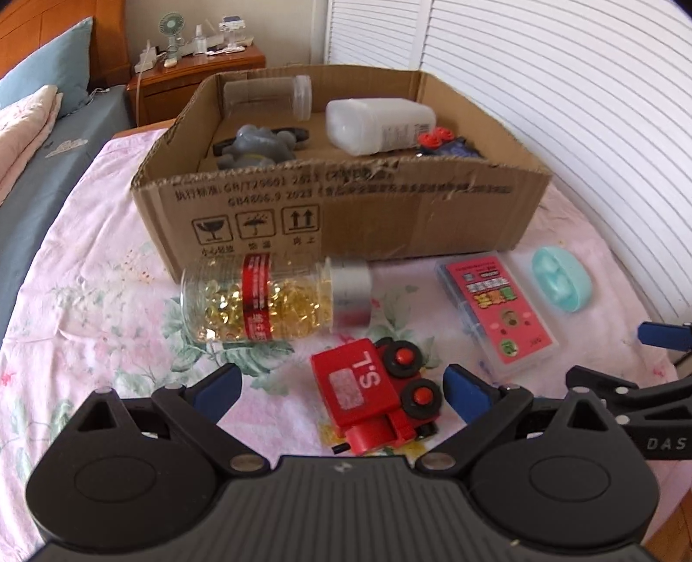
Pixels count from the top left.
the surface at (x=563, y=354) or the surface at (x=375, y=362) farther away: the surface at (x=563, y=354)
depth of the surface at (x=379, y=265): 21.1 cm
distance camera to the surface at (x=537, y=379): 16.6 cm
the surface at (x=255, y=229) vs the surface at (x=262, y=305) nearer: the surface at (x=262, y=305)
